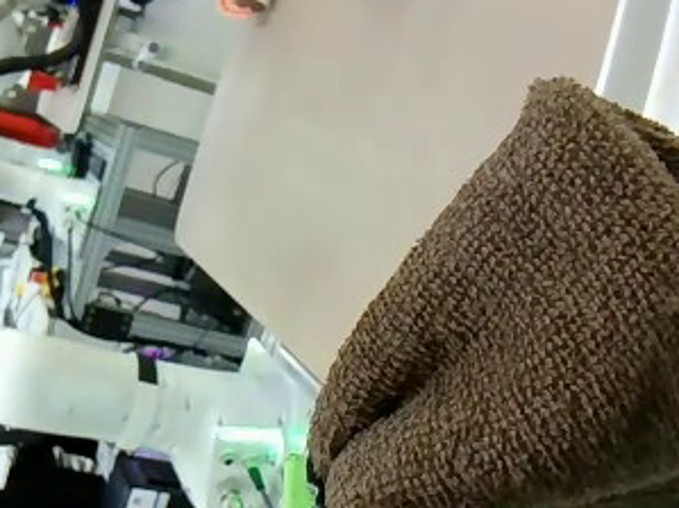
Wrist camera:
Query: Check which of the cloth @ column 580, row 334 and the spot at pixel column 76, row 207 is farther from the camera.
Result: The spot at pixel column 76, row 207.
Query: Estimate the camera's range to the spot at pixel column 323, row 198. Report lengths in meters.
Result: Maybe 0.740 m.
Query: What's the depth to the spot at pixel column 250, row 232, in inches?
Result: The depth is 34.2 in.
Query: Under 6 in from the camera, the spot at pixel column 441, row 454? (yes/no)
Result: yes
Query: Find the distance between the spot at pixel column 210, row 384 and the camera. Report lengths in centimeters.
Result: About 96.5 cm from the camera.
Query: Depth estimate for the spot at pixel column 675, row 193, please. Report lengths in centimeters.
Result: The camera is 10.3 cm from the spot at pixel column 675, row 193.
